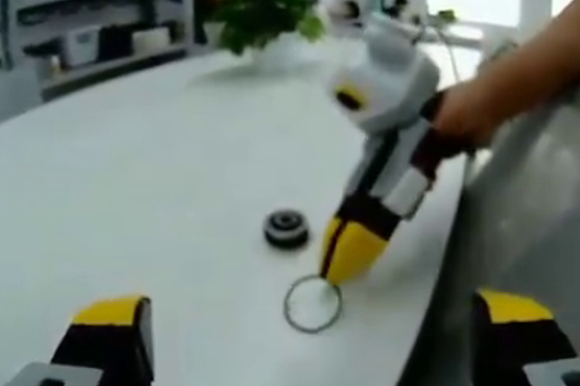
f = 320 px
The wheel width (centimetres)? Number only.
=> 4.0
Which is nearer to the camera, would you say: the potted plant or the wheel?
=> wheel
